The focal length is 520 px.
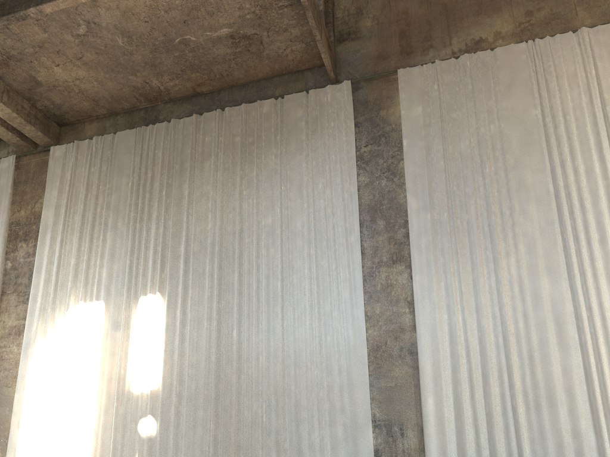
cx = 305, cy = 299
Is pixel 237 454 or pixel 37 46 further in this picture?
pixel 37 46

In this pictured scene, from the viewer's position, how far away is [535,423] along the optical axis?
826 centimetres

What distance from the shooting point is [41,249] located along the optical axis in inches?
484

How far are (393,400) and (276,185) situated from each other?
497 centimetres

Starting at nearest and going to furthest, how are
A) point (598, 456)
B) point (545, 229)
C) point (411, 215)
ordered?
point (598, 456), point (545, 229), point (411, 215)

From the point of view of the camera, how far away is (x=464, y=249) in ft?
30.7

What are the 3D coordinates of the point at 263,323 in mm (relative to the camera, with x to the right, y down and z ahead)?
(-811, 468, 10113)

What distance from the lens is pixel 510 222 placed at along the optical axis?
925 centimetres

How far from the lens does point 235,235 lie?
1084 centimetres

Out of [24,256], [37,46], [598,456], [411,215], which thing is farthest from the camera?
[24,256]

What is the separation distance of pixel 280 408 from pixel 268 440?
23.3 inches

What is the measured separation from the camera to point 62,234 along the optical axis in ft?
39.9

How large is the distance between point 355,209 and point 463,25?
14.9ft

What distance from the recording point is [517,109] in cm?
978

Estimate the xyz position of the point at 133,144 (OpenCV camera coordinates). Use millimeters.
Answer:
(-4036, -3654, 12336)

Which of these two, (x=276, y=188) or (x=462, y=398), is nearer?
(x=462, y=398)

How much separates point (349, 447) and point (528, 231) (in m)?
4.85

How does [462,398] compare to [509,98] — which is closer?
[462,398]

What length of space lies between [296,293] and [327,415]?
2377 millimetres

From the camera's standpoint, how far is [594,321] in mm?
8358

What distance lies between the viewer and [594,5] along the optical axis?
397 inches

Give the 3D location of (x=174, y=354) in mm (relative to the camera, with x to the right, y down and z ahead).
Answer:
(-2619, 1118, 10487)

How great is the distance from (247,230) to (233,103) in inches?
133
